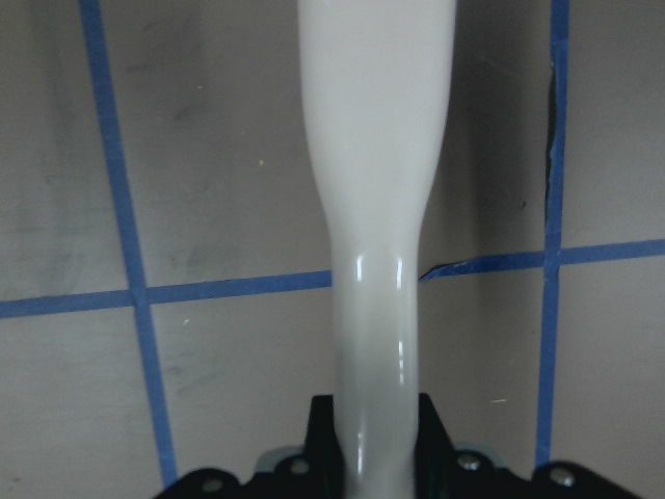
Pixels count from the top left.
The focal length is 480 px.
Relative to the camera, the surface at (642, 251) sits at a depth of 28 centimetres.
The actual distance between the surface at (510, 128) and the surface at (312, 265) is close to 13 centimetres.
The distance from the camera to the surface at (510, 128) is 26 centimetres.
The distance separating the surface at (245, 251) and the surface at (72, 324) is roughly 11 centimetres.
